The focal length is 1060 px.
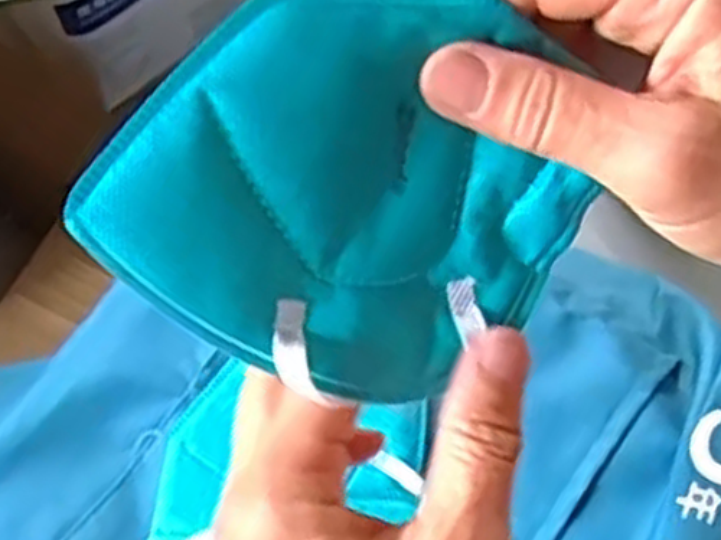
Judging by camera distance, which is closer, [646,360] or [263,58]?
[263,58]

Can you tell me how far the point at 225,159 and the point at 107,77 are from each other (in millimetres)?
707

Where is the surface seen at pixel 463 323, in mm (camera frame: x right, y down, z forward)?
(27, 14, 280)

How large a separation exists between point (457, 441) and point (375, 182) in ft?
0.223

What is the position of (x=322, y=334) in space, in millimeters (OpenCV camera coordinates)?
(-10, 16, 267)

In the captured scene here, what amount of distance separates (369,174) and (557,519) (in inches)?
8.53

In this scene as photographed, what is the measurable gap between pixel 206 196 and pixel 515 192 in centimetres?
8.1

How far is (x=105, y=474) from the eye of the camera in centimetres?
45.9

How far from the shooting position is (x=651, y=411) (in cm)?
43.0

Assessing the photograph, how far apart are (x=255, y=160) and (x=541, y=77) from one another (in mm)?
71

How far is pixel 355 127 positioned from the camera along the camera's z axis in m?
0.256

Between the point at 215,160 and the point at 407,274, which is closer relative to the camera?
the point at 215,160

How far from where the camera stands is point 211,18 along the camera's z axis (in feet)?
2.992

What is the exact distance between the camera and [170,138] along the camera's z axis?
24.3cm

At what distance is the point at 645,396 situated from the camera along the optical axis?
428 millimetres

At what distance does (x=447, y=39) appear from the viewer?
0.841ft

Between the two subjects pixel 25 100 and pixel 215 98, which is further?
pixel 25 100

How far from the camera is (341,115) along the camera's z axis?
0.254 meters

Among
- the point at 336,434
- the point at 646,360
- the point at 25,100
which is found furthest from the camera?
the point at 25,100

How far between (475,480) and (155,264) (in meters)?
0.093

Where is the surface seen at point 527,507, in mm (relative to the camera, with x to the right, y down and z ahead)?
(67, 96, 429)

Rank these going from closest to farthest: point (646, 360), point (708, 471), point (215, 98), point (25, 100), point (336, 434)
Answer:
1. point (215, 98)
2. point (336, 434)
3. point (708, 471)
4. point (646, 360)
5. point (25, 100)

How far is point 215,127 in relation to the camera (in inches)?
9.63
